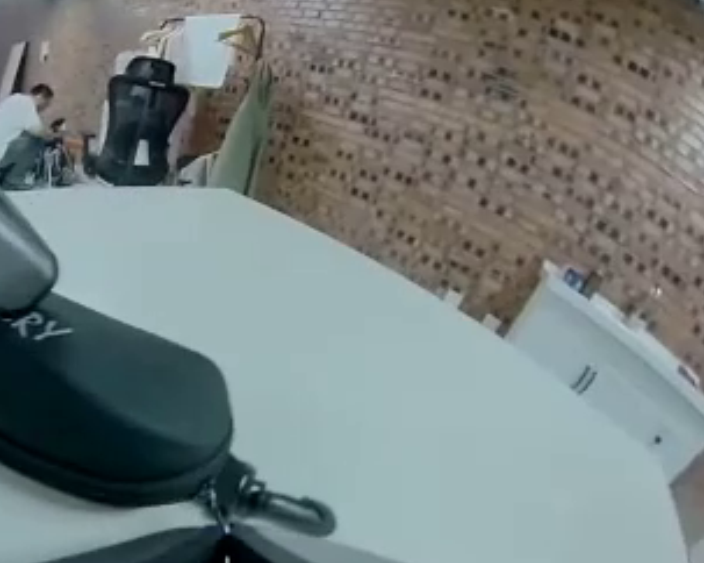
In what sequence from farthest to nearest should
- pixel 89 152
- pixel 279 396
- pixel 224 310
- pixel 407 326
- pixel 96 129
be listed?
1. pixel 96 129
2. pixel 89 152
3. pixel 407 326
4. pixel 224 310
5. pixel 279 396

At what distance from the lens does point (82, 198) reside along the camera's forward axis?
364 millimetres

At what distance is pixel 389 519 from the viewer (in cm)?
15.6

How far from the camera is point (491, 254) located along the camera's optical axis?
6.491 ft

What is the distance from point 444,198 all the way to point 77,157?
313.2 cm

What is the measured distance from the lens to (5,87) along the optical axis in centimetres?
407.7

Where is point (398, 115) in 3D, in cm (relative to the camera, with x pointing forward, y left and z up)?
(207.8, -29.7, 94.3)

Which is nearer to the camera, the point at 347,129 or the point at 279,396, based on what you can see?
the point at 279,396

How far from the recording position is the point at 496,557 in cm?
16.3

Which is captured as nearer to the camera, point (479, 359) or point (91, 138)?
point (479, 359)

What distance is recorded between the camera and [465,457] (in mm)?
229

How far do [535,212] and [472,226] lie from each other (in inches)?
12.85

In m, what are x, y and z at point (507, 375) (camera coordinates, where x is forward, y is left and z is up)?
(0.374, -0.167, -0.092)

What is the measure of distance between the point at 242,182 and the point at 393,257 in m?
1.022

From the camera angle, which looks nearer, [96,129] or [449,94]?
[449,94]

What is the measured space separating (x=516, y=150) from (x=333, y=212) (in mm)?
1101

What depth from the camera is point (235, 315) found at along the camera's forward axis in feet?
0.868

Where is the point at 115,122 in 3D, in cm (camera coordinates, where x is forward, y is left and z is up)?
(174.4, 130.5, 102.8)

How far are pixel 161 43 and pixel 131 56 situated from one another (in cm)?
96.4

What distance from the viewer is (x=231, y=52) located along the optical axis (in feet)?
6.470

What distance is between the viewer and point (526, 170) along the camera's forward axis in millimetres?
1852

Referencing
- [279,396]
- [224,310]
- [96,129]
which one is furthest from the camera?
[96,129]

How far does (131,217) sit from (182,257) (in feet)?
0.378
